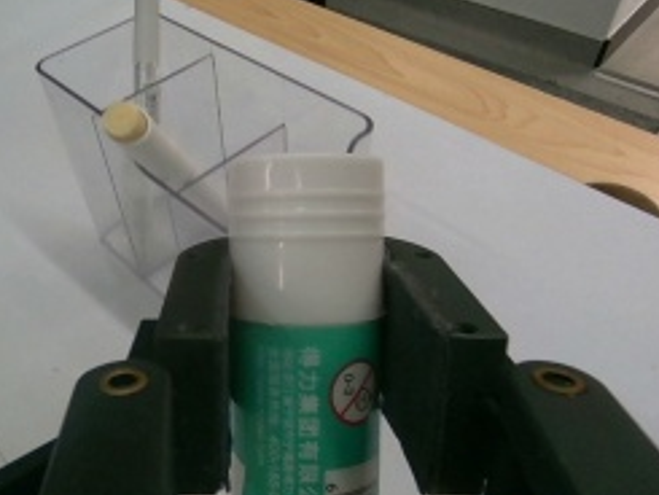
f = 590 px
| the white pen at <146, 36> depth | 24 centimeters |
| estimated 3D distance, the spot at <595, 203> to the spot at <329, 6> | 174 centimeters |
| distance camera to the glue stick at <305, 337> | 9 centimeters |
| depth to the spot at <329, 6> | 189 centimeters |
